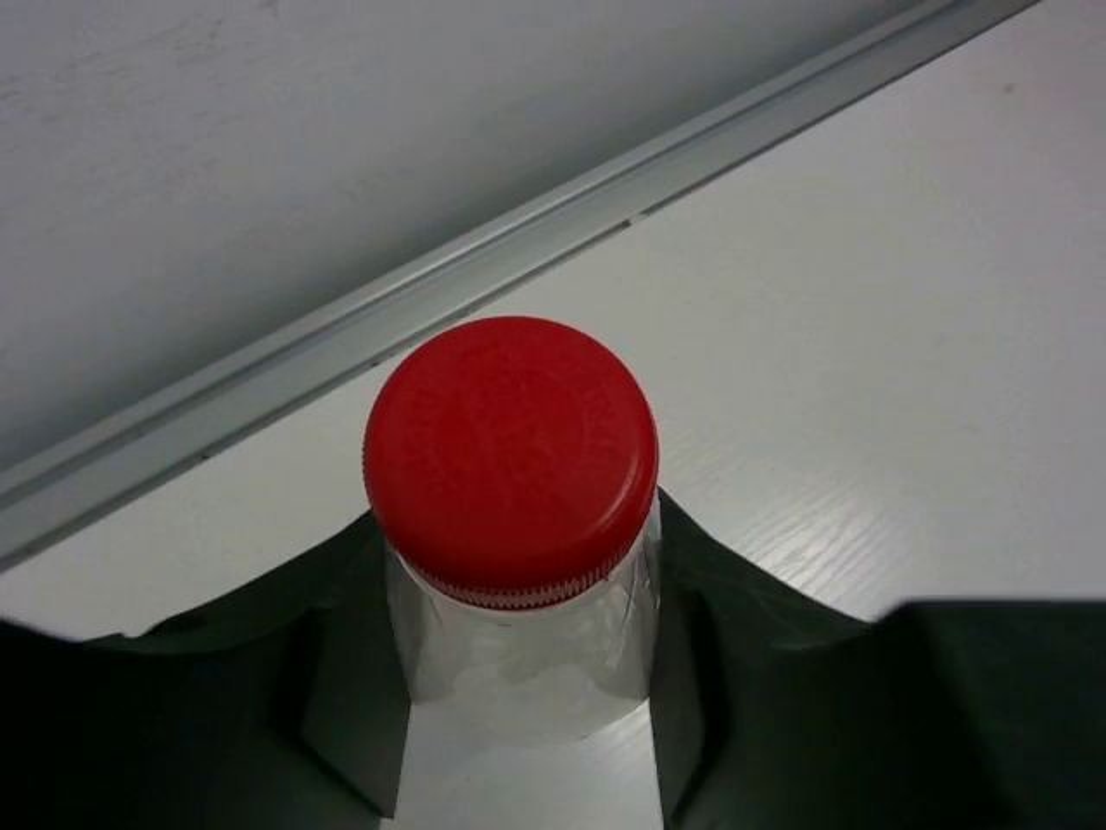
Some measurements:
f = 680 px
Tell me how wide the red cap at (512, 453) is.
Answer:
0.037m
